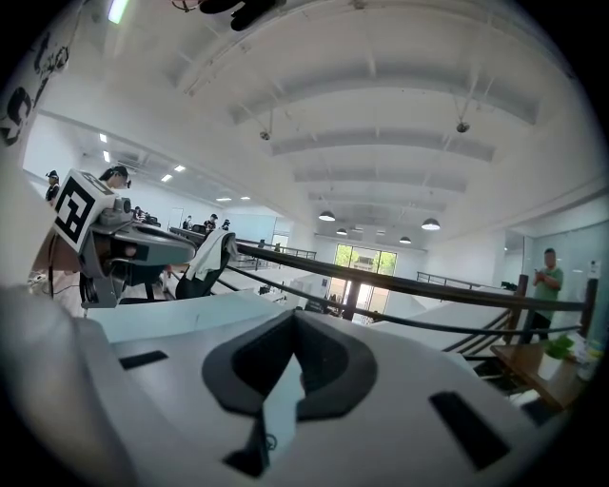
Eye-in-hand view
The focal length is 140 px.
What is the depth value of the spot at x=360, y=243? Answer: 6010 millimeters.
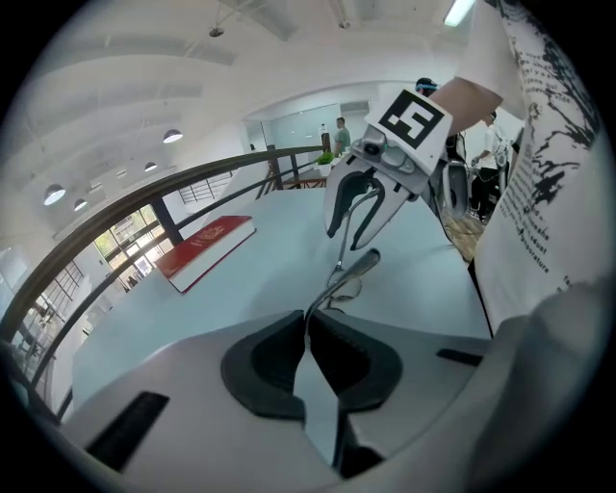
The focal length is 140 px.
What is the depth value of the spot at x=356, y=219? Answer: 420 millimeters.
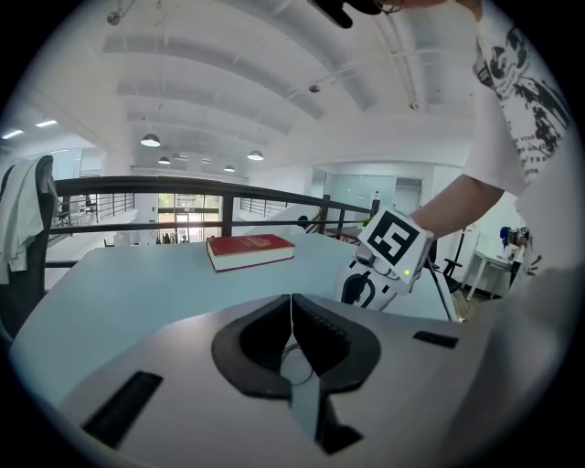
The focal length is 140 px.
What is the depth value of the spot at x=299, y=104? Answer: 3221 millimeters.
